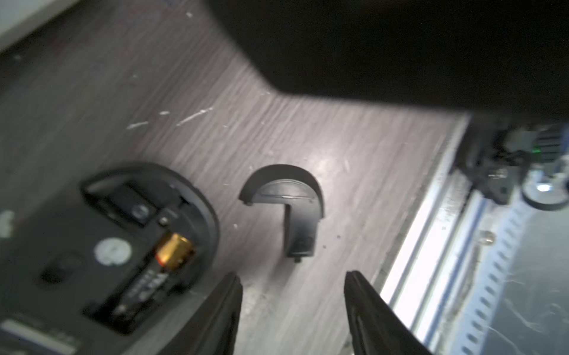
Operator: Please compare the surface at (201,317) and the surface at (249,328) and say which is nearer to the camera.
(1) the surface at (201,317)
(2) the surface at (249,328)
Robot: 1
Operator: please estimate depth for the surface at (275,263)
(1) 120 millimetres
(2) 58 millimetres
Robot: 1
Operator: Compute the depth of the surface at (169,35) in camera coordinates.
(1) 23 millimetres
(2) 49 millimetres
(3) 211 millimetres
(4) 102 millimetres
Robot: 4
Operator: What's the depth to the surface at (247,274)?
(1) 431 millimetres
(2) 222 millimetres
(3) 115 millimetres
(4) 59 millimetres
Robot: 3
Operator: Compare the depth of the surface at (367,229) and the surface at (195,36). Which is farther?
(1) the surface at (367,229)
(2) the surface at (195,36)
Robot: 1
